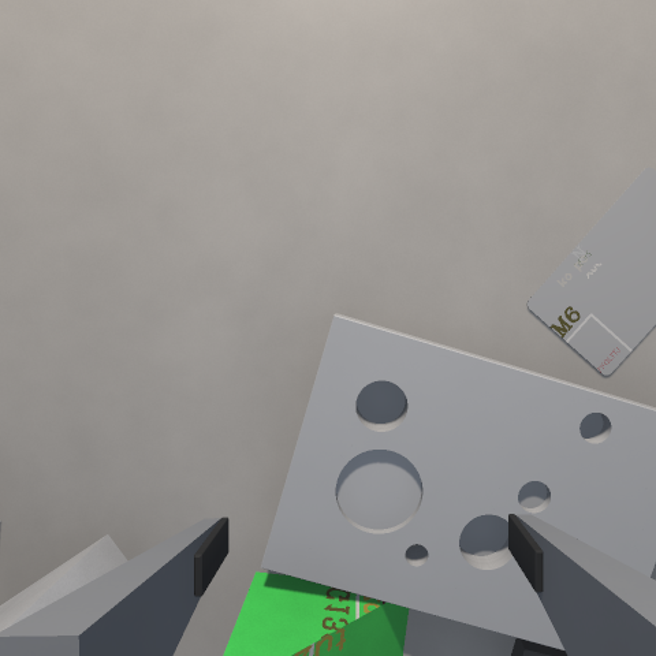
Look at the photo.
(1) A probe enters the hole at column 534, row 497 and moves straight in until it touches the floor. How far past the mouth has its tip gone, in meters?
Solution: 0.004 m
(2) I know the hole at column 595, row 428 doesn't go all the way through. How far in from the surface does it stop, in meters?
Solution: 0.007 m
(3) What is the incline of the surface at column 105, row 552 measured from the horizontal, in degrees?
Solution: 90 degrees
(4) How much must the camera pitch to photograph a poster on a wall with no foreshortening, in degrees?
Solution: 83 degrees
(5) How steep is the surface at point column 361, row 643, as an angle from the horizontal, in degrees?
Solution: 43 degrees
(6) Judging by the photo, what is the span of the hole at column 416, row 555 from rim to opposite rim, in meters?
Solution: 0.011 m
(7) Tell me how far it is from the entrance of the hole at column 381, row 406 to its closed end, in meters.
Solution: 0.012 m
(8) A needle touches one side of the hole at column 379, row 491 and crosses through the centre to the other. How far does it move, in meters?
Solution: 0.040 m
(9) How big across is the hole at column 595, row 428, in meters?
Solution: 0.014 m
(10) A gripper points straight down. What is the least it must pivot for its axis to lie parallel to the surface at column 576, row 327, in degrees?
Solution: 90 degrees
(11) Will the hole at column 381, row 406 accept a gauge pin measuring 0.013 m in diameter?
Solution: yes
